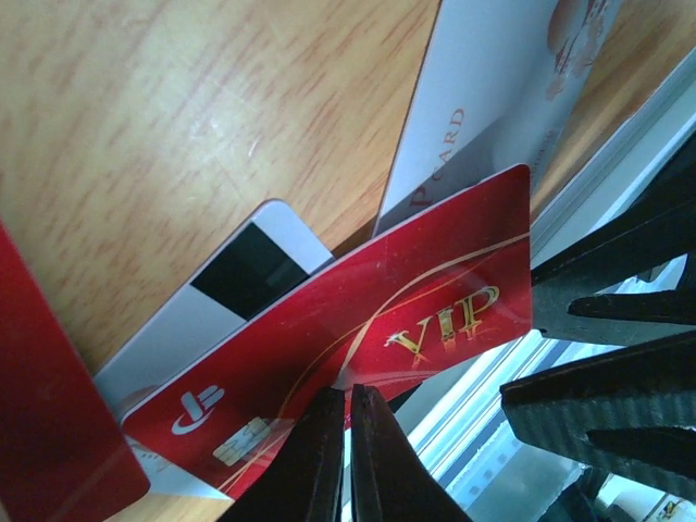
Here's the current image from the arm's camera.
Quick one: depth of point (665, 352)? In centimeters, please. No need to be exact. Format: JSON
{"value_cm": 7}
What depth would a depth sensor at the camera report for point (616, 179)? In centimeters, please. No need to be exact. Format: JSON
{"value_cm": 15}
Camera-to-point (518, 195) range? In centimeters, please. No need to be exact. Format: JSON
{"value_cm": 9}
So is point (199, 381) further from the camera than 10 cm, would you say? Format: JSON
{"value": false}
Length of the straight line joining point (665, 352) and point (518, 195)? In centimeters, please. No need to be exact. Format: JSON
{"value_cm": 4}
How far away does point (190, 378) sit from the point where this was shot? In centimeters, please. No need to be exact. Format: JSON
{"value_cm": 7}
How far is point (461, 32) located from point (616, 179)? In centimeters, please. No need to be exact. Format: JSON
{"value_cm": 11}
